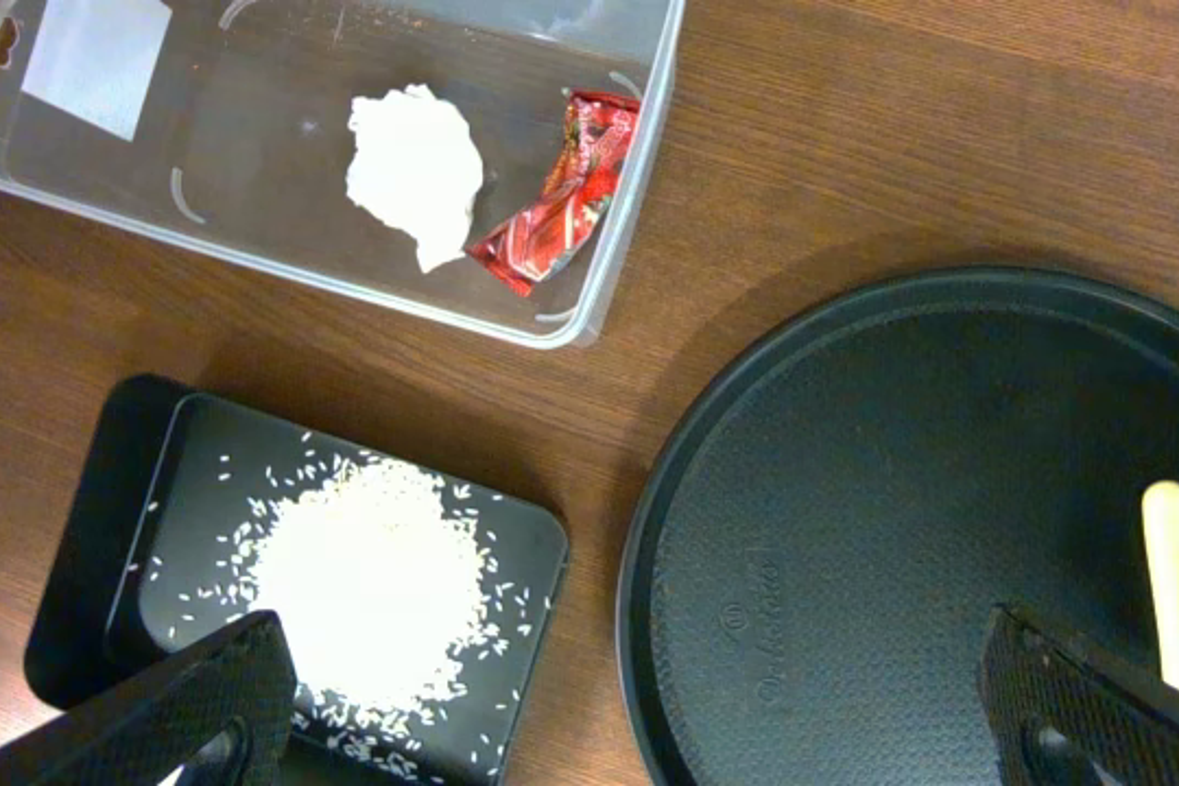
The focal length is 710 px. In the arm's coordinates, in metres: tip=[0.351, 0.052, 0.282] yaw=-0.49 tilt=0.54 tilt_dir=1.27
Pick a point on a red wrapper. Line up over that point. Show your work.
Red wrapper: pixel (531, 247)
Where the gripper would land: (703, 499)
Gap right in the image ≈ -0.090 m
Gap up in the image ≈ 0.132 m
Image right, in the arm's axes = (cos(yaw), sin(yaw)) = (cos(-0.49), sin(-0.49)) = (0.882, -0.471)
Image up, in the arm's axes = (-sin(yaw), cos(yaw)) = (0.471, 0.882)
Move = gap right · image right + gap up · image up = -0.090 · (0.882, -0.471) + 0.132 · (0.471, 0.882) = (-0.017, 0.159) m
New position = tip + move = (0.351, 0.052) + (-0.017, 0.159) = (0.334, 0.211) m
Distance to move = √((-0.017)² + 0.159²) = 0.160 m
Lined up already (within 0.02 m)? 0.160 ≥ 0.02, so no
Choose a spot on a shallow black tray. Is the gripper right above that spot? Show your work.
Shallow black tray: pixel (909, 466)
Where the gripper would land: (703, 499)
Gap right in the image ≈ 0.108 m
Gap up in the image ≈ 0.018 m
Image right, in the arm's axes = (cos(yaw), sin(yaw)) = (cos(-0.49), sin(-0.49)) = (0.882, -0.471)
Image up, in the arm's axes = (-sin(yaw), cos(yaw)) = (0.471, 0.882)
Move = gap right · image right + gap up · image up = 0.108 · (0.882, -0.471) + 0.018 · (0.471, 0.882) = (0.104, -0.035) m
New position = tip + move = (0.351, 0.052) + (0.104, -0.035) = (0.455, 0.017) m
Distance to move = √(0.104² + (-0.035)²) = 0.110 m
Lined up (within 0.02 m)? 0.110 ≥ 0.02, so no
